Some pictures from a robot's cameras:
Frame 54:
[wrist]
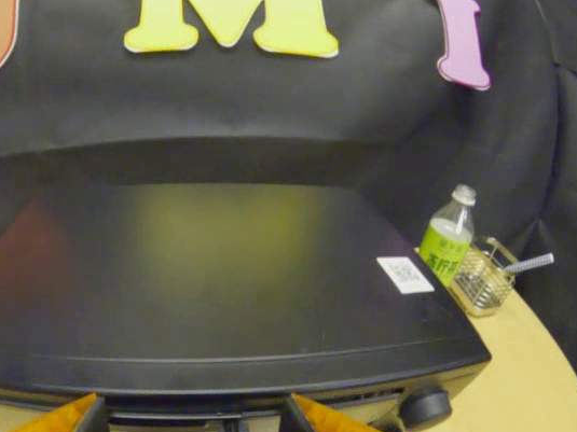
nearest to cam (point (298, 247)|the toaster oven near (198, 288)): toaster oven near (198, 288)
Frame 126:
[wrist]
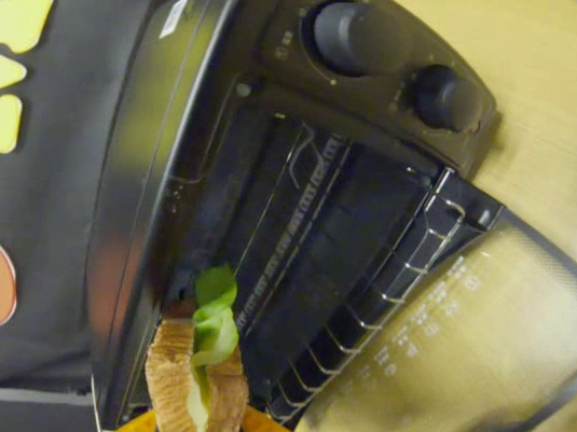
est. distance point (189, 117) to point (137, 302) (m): 0.09
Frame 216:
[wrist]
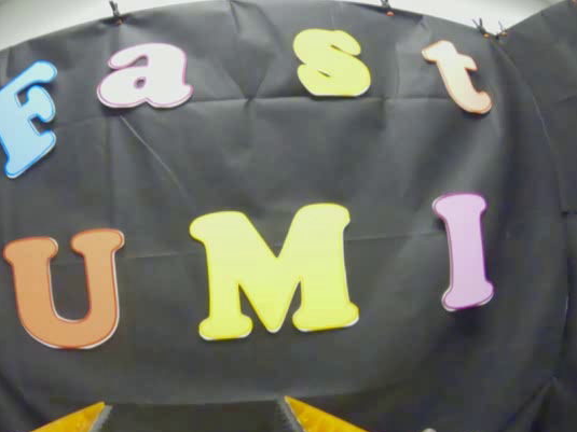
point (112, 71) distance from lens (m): 0.70
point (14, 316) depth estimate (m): 0.56
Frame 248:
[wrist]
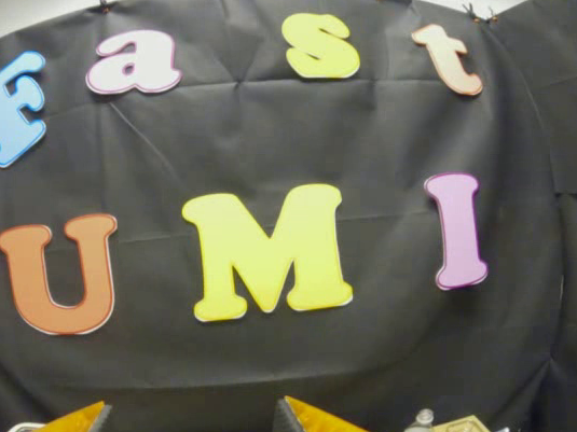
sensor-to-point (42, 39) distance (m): 0.63
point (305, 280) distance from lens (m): 0.72
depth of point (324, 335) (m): 0.72
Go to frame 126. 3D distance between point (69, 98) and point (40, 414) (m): 0.81
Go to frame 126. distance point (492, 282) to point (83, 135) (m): 0.57
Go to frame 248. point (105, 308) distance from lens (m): 0.63
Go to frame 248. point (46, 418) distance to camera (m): 0.55
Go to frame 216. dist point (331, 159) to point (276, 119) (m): 0.15
